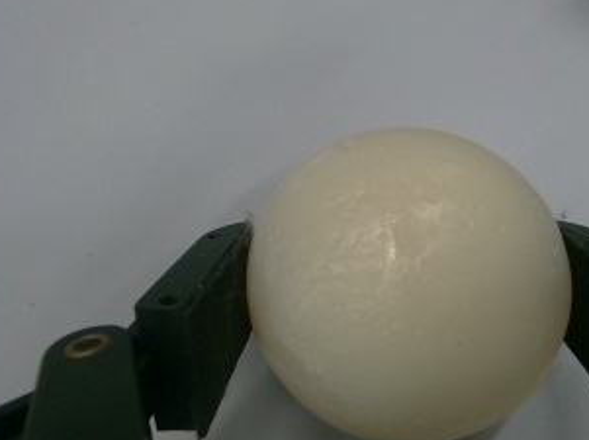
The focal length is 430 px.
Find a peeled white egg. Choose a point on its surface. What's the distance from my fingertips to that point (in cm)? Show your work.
Where the fingertips would meet: at (392, 253), depth ≈ 11.4 cm
Peeled white egg: at (409, 270), depth ≈ 7.2 cm
Ahead = object depth − fingertip depth = 7.2 − 11.4 = -4.2 cm
Right of the fingertips ≈ -0.1 cm
Down from the fingertips ≈ 0.0 cm
Total distance = √(ahead² + right² + down²) = √((-4.2)² + (-0.1)² + 0.0²) = 4.2 cm
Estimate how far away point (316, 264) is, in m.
0.08
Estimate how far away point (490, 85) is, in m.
0.14
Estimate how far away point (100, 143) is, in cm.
13.3
